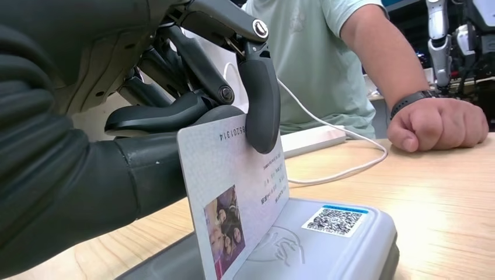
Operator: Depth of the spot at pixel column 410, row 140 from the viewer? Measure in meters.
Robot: 0.277
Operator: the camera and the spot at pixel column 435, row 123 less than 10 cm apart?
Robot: No.
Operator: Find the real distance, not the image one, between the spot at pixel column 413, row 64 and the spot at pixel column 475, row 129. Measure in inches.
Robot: 6.2
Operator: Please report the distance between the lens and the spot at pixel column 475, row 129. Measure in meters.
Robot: 0.266
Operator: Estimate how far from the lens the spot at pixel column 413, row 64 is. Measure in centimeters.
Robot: 38.4
